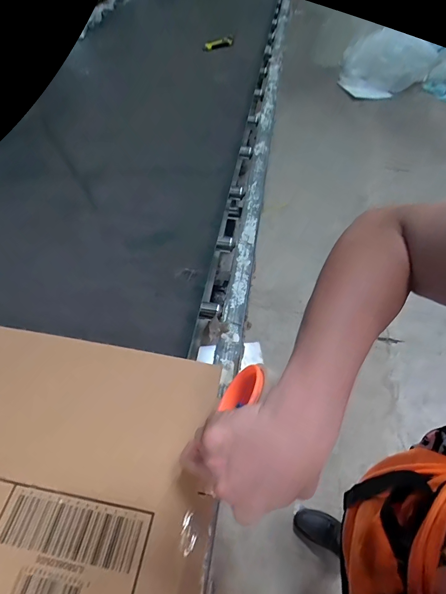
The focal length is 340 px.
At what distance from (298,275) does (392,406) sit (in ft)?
2.491

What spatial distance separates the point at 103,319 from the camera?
704 mm

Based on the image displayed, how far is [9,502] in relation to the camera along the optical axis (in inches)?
13.87

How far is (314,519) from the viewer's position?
1.115 m

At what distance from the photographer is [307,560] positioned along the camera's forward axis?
107.0cm

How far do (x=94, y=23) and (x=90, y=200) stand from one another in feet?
4.651

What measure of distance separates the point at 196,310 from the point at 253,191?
1.418 feet

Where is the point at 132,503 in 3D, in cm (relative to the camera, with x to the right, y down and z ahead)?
(-9.5, 21.5, 35.2)

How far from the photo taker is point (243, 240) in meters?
0.818

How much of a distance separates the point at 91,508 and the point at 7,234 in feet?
2.531

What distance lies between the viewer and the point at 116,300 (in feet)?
2.300

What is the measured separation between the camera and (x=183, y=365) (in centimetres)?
44.7

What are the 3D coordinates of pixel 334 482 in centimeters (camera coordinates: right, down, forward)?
(40.6, 67.5, 122.9)

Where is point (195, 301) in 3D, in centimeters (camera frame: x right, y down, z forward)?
(-5.8, 0.9, 69.7)

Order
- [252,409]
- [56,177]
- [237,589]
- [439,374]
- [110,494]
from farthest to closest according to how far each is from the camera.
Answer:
1. [439,374]
2. [237,589]
3. [56,177]
4. [110,494]
5. [252,409]

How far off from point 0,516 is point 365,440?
1.466 meters

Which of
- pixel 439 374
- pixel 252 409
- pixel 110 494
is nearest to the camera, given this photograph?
pixel 252 409

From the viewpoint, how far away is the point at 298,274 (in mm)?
1816

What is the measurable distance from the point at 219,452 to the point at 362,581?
38.5 cm

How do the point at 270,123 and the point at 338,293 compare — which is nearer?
the point at 338,293

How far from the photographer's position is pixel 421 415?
138.6 cm

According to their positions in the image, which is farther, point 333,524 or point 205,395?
point 333,524

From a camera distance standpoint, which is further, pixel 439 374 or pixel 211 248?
pixel 439 374
